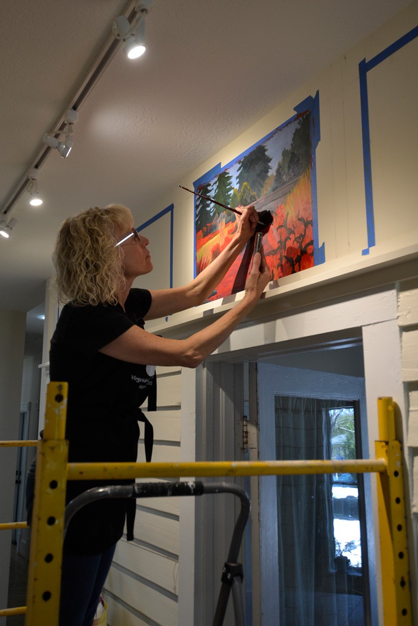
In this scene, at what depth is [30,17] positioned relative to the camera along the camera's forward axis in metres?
1.70

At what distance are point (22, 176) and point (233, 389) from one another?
1.61m

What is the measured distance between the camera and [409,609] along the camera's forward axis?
133 cm

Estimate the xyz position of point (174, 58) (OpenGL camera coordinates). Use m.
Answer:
(-0.12, 0.92, -1.89)

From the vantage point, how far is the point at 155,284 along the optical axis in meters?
3.03

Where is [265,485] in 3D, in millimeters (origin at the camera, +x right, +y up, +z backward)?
(264, -809, -2455)

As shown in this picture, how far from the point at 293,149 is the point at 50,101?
39.6 inches

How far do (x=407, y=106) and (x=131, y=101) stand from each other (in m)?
1.11

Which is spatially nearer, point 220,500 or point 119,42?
point 119,42

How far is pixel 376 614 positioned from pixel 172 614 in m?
1.22

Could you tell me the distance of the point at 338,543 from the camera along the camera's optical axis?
298cm

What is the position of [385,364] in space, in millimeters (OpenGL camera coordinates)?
(514, -151, -1526)

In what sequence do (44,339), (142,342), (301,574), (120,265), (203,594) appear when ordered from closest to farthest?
(142,342) → (120,265) → (203,594) → (301,574) → (44,339)

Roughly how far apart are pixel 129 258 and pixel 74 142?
2.67ft

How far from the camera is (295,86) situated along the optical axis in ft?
6.70

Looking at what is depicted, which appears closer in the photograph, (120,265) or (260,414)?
(120,265)

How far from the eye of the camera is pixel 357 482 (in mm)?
3096

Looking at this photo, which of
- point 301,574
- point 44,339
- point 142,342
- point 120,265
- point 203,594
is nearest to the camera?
point 142,342

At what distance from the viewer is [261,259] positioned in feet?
6.68

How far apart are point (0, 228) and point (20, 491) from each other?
7.10 metres

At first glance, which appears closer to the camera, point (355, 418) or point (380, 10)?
point (380, 10)

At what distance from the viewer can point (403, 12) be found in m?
1.62

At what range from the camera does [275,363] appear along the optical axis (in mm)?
2617
